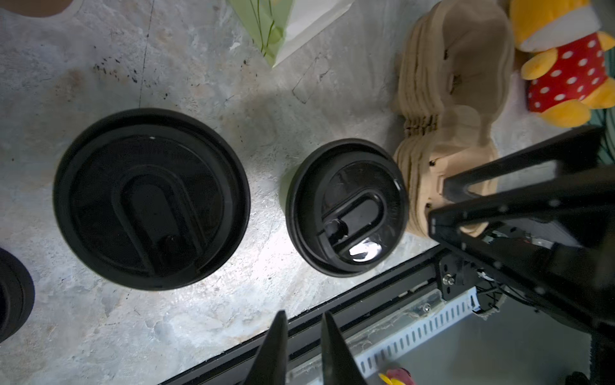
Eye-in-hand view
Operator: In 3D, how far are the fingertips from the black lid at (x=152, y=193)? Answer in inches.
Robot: Approximately 3.4 inches.
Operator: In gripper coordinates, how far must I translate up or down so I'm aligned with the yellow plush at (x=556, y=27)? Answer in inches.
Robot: 5.7 inches up.
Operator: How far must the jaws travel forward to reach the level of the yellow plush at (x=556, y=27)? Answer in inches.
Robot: Approximately 10.2 inches.
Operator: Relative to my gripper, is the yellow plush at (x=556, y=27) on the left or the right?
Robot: Right.
